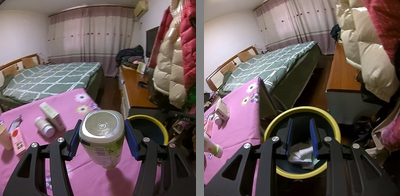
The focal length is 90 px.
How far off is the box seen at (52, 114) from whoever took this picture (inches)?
10.8

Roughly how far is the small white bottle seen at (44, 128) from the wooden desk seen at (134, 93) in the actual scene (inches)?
33.8

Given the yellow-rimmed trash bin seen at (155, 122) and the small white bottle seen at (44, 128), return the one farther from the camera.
yellow-rimmed trash bin

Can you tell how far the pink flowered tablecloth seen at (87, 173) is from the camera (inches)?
7.1

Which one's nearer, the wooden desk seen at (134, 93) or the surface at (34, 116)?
surface at (34, 116)

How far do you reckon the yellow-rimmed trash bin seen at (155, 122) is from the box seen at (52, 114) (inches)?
18.2

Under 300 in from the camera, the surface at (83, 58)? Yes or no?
Yes.

